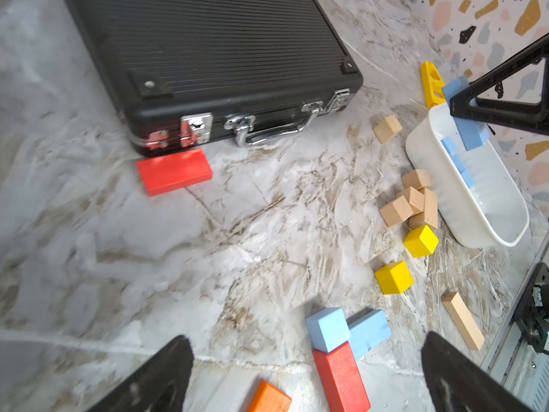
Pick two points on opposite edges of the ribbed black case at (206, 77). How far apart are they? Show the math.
Real size ≈ 28.9 cm
Opposite edges: (102, 77), (362, 77)
Size in pixels = 362 − 102 = 260 px
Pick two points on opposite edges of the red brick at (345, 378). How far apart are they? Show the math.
Real size ≈ 3.7 cm
Opposite edges: (323, 386), (359, 375)
Size in pixels = √((359 − 323)² + (386 − 375)²) = 38 px
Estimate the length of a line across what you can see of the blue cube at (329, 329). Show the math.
Real size ≈ 3.9 cm
Opposite edges: (310, 336), (347, 324)
Size in pixels = √((347 − 310)² + (336 − 324)²) = 39 px
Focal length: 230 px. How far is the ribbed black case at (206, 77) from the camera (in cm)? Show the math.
Depth = focal length × real size / size in pixels = 230 × 28.9 / 260 = 25.6 cm
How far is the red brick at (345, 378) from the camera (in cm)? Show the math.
Depth = focal length × real size / size in pixels = 230 × 3.7 / 38 = 22.4 cm
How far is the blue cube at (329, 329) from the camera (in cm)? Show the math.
Depth = focal length × real size / size in pixels = 230 × 3.9 / 39 = 23.0 cm
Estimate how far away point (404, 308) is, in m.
0.311
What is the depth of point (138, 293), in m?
0.195
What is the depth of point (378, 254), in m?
0.322
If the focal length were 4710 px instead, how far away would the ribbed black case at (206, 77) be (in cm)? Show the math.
Depth = focal length × real size / size in pixels = 4710 × 28.9 / 260 = 523.5 cm
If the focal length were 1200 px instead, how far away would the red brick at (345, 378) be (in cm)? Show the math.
Depth = focal length × real size / size in pixels = 1200 × 3.7 / 38 = 116.8 cm
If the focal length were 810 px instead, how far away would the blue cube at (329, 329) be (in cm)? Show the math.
Depth = focal length × real size / size in pixels = 810 × 3.9 / 39 = 81.0 cm
